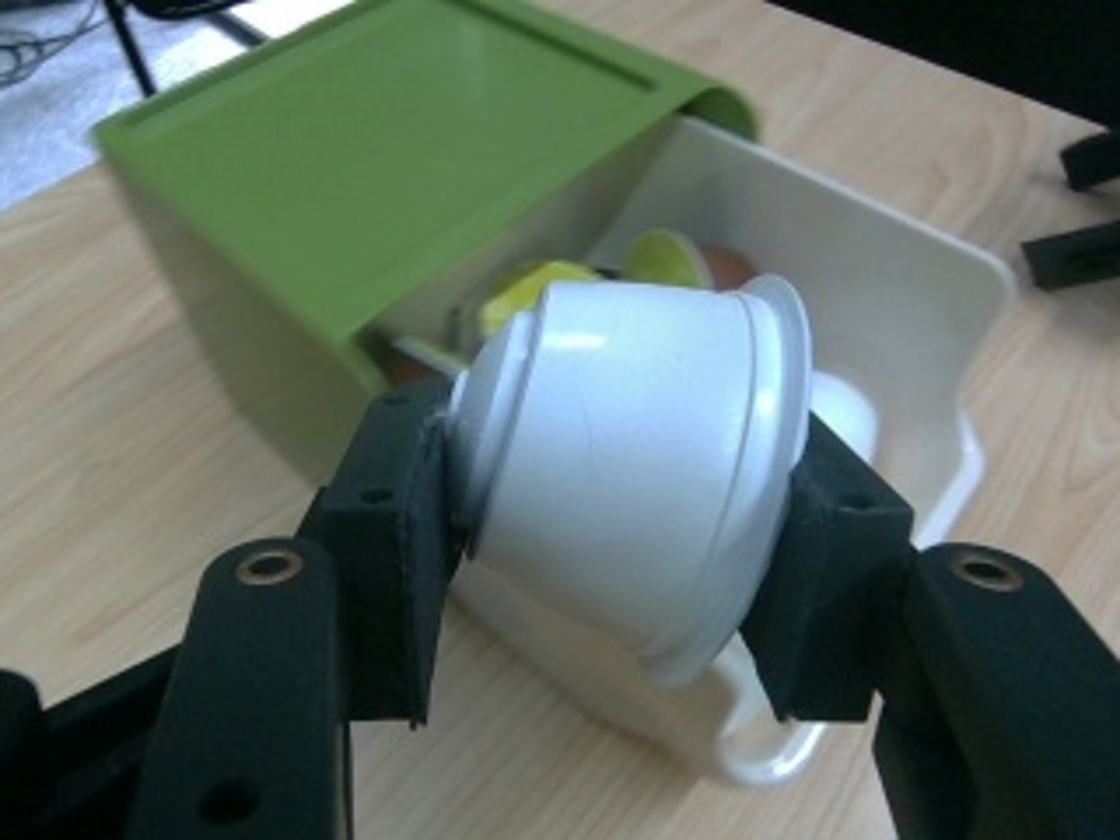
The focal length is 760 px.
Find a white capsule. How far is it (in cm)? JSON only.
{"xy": [635, 470], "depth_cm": 8.1}
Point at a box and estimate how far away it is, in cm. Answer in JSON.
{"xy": [904, 278], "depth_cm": 21.6}
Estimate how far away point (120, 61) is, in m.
1.668
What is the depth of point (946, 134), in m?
0.414
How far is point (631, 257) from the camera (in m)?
0.249
